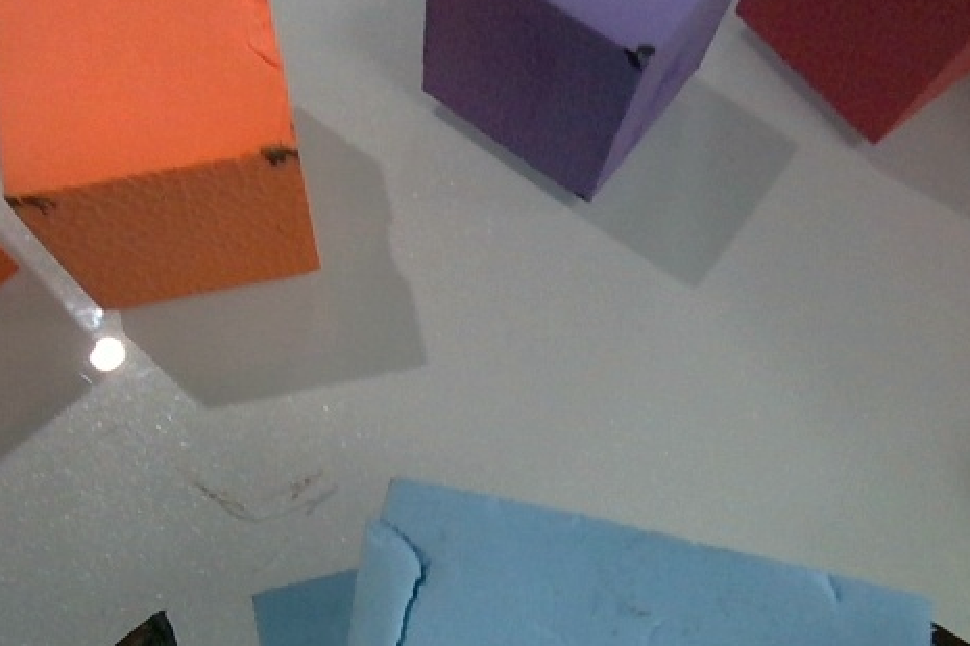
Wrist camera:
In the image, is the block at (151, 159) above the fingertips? Yes.
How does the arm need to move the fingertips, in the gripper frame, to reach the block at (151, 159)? Travel 6.2 centimeters to the left, 3.4 centimeters up and 9.1 centimeters forward.
